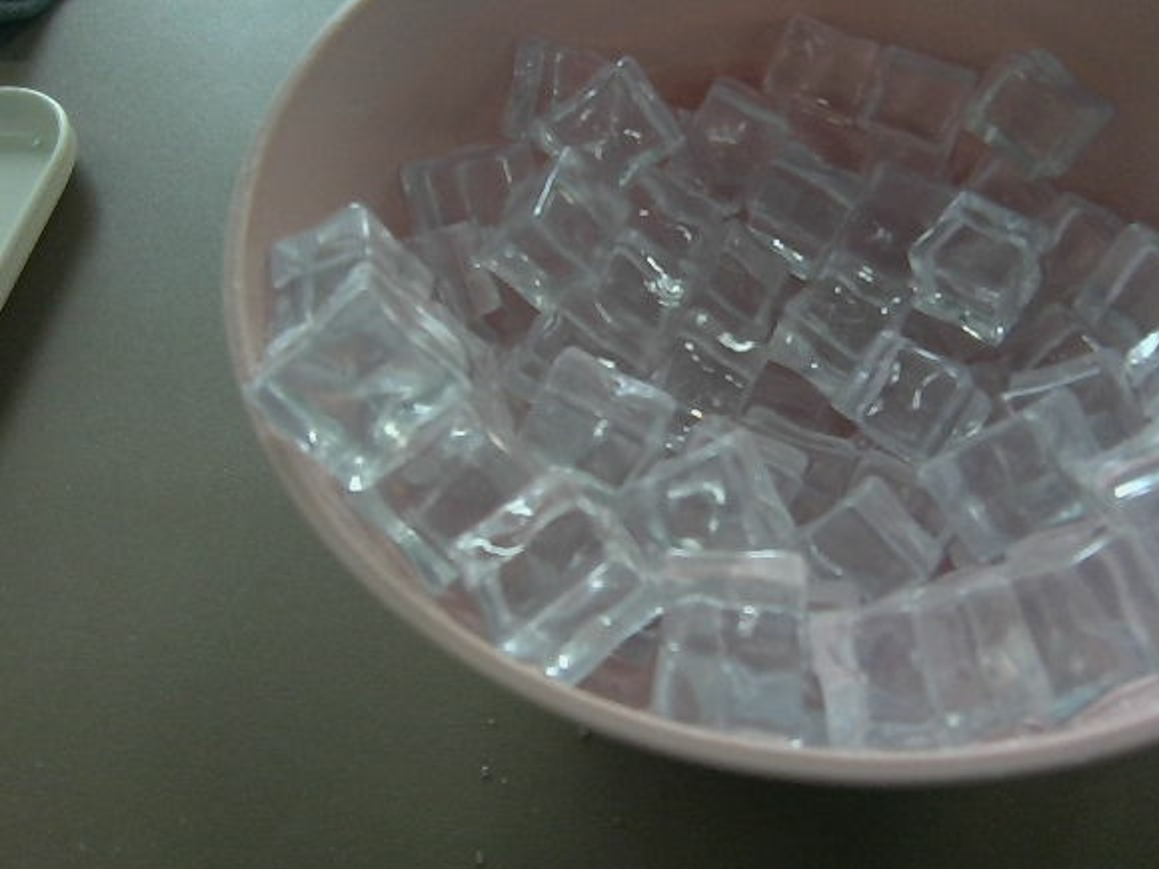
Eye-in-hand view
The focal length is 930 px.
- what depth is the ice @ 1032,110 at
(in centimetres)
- roughly 21.1 cm
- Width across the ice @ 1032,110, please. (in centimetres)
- roughly 2.8 cm
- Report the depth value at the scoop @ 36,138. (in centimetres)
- roughly 30.9 cm
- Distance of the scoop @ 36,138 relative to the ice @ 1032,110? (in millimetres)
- roughly 308 mm
